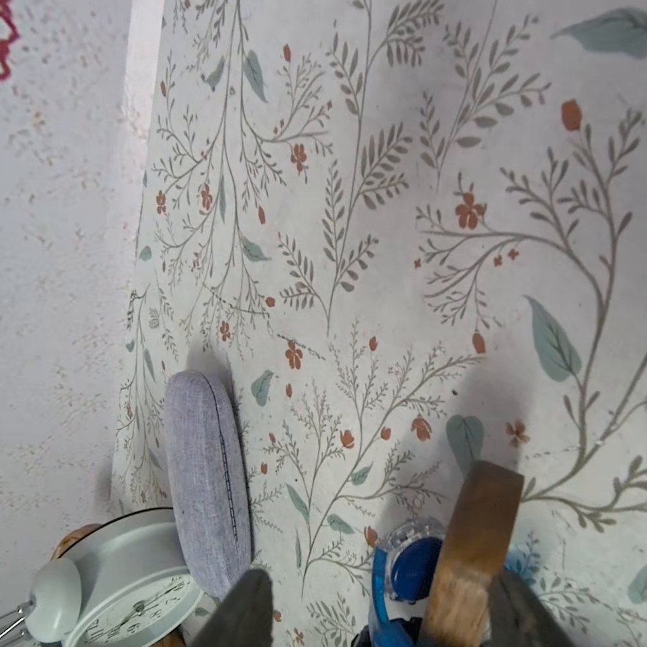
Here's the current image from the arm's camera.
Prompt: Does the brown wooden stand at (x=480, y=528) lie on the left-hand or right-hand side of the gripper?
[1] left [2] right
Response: [2]

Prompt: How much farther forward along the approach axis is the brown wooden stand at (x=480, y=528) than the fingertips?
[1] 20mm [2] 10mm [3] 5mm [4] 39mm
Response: [4]

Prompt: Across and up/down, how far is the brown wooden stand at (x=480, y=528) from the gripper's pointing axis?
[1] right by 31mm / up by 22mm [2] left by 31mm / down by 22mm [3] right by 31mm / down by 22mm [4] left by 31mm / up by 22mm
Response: [3]

